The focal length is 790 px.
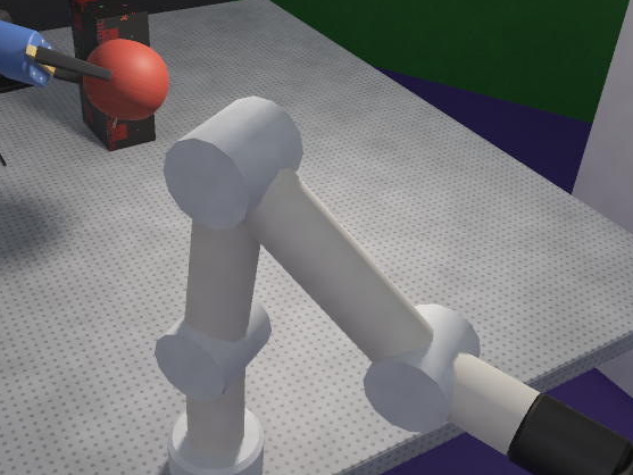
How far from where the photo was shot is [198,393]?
531 millimetres

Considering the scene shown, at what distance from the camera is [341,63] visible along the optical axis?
1.268 metres

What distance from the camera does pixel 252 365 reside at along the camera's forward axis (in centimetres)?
71.1

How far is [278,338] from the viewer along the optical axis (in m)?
0.742

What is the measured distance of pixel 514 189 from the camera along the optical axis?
38.80 inches

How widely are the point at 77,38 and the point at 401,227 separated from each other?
467 millimetres

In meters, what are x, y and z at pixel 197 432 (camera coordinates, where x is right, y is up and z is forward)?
(-0.087, -0.142, 0.573)

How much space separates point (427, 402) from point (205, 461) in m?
0.192

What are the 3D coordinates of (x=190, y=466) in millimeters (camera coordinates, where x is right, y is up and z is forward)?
(-93, -168, 577)

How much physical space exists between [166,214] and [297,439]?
1.148ft

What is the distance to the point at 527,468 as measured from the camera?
464mm

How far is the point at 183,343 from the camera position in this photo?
1.676 ft

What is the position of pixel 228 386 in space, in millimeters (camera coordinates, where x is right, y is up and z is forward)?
(-59, -100, 527)

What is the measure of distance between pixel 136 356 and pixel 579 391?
1567mm

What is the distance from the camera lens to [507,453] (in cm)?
47.6

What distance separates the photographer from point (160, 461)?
0.619 metres
